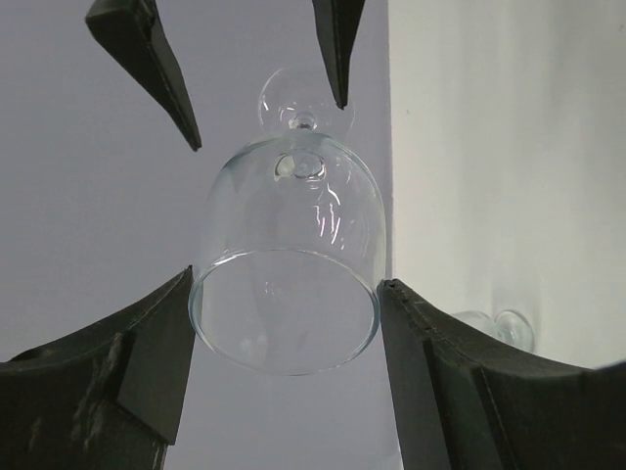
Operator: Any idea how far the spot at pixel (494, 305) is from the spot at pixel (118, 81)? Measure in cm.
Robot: 58.4 centimetres
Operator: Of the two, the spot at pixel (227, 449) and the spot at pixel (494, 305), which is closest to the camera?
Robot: the spot at pixel (494, 305)
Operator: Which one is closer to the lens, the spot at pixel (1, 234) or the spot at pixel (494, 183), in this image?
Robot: the spot at pixel (494, 183)
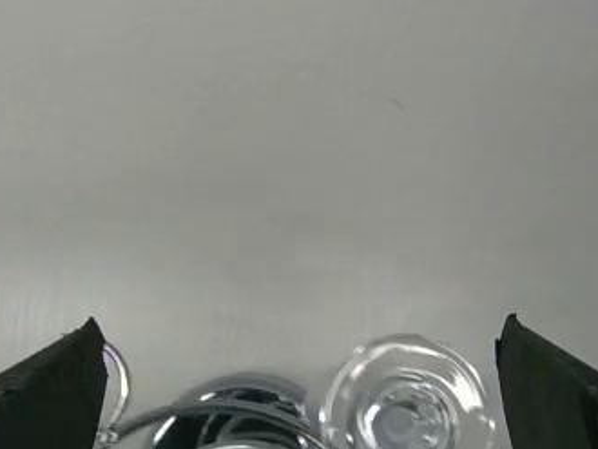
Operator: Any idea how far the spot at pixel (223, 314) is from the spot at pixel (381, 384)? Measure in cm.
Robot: 25.0 centimetres
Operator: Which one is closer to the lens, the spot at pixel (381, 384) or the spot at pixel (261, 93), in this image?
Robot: the spot at pixel (381, 384)
